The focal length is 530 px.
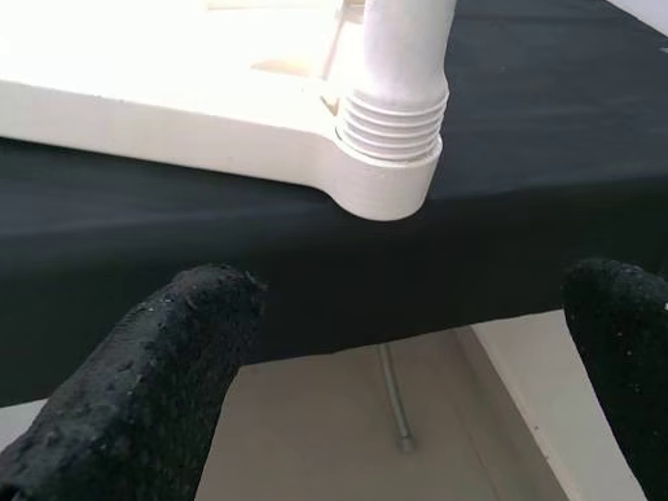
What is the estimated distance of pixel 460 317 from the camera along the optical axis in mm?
328

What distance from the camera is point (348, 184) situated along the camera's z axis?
0.254 m

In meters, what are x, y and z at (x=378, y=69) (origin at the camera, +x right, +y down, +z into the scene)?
(0.019, -0.077, 0.221)

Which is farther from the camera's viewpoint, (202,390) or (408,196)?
(408,196)

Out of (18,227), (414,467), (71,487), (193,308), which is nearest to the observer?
(71,487)

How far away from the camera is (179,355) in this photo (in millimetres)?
72

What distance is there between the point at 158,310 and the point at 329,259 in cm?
19.7

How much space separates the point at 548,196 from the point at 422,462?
2.099 ft

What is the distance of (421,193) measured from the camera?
10.26 inches

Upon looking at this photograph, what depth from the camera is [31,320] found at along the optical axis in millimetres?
259

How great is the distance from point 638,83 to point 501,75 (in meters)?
0.122

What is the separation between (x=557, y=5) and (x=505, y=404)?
638 millimetres

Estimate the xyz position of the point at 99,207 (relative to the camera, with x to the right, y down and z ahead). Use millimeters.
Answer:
(-112, -21, 258)

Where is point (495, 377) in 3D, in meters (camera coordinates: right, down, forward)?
(0.286, 0.225, 0.921)

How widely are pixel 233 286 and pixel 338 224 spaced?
6.94 inches

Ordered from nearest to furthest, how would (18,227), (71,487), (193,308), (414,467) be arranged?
(71,487) → (193,308) → (18,227) → (414,467)

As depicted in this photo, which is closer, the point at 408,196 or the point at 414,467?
the point at 408,196

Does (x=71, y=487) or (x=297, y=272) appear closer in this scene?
(x=71, y=487)

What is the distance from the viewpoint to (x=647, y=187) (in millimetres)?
317

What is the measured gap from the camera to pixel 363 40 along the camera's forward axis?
223 mm

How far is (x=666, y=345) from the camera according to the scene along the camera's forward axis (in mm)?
69

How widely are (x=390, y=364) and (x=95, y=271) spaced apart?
700mm

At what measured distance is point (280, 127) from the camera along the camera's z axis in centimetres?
24.9
